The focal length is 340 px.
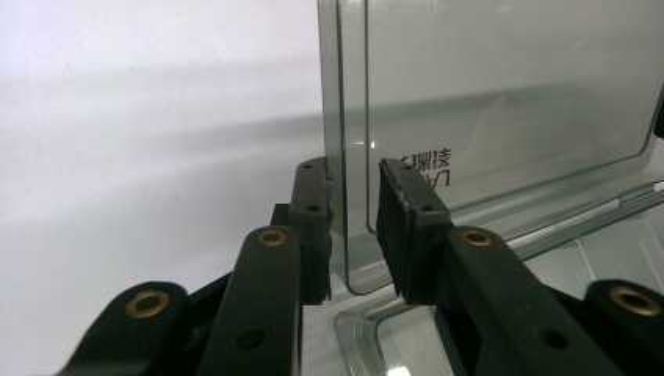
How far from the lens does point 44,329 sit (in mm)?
106

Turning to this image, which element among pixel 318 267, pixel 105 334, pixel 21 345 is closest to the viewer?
pixel 105 334

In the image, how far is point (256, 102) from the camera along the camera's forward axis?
0.152 meters

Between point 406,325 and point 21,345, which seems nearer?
point 21,345

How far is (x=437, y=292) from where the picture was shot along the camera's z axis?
0.077 m

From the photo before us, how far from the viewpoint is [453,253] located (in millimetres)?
71

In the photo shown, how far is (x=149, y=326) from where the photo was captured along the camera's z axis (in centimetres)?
5.5

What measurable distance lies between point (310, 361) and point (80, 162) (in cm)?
11.3

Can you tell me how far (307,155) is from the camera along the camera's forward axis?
0.503 feet

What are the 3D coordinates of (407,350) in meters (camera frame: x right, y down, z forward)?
(0.032, 0.068, 0.142)

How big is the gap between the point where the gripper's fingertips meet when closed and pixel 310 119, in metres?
0.060

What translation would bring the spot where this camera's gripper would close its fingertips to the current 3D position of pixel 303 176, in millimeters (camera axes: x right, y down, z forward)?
(-13, 1, -10)

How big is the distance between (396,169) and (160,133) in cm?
9.6

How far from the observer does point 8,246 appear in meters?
0.109

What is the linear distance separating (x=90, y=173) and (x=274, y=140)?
70 millimetres

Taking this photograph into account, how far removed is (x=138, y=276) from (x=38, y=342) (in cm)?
3.2

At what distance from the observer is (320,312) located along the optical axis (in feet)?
0.446

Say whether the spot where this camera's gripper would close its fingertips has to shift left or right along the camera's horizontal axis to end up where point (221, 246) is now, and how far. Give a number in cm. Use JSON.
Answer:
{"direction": "left", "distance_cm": 4.7}

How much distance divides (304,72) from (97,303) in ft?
0.413

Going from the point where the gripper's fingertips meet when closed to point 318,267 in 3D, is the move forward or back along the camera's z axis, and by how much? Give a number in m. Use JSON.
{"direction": "back", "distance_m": 0.032}

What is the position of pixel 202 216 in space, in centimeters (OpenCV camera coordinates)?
(-5.0, 1.1, 13.2)

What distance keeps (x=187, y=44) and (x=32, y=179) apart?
0.260 feet

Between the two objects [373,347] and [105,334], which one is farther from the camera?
[373,347]

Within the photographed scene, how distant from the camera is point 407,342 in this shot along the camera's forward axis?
5.64 inches

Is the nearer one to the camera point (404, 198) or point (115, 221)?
point (404, 198)

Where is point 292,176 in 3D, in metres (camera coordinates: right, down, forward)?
(-0.017, -0.005, 0.149)

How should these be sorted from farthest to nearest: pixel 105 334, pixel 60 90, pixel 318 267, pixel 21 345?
pixel 60 90 > pixel 21 345 > pixel 318 267 > pixel 105 334
